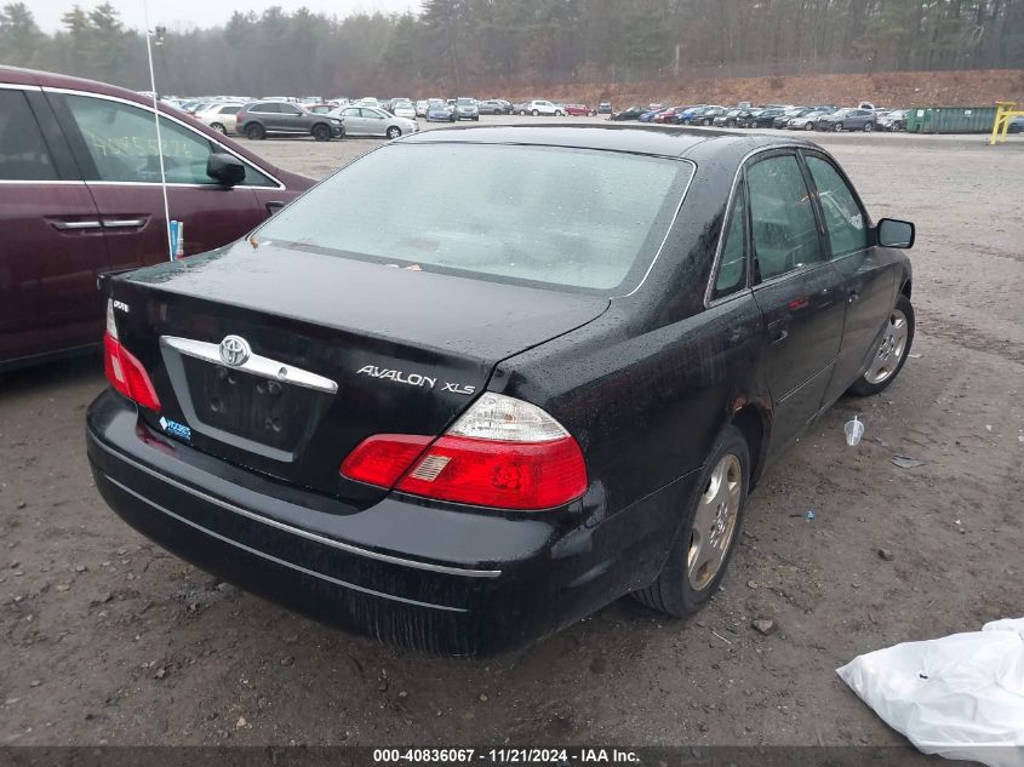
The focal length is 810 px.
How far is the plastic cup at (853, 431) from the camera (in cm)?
443.0
